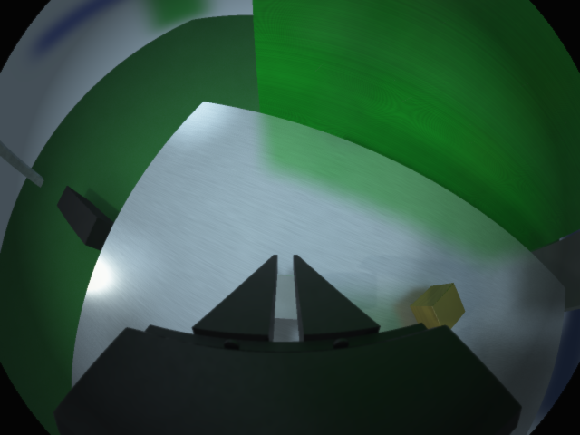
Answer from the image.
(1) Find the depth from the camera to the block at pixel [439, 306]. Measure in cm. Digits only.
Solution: 13.6
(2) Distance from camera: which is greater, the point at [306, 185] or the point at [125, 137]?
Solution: point at [125, 137]
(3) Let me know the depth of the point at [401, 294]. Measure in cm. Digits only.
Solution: 17.6
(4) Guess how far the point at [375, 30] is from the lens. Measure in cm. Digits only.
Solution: 21.0
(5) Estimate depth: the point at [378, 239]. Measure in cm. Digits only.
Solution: 19.7
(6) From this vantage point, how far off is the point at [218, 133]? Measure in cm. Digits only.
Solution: 24.0
